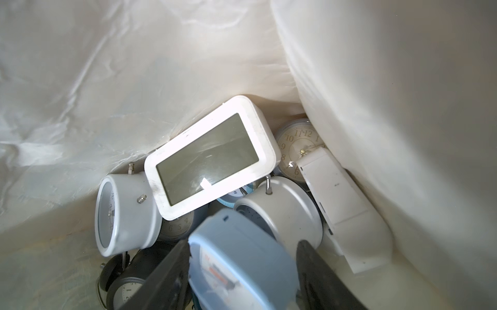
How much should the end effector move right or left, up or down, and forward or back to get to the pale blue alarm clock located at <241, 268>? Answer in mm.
Left: 1 mm; down: 7 mm; back: 5 mm
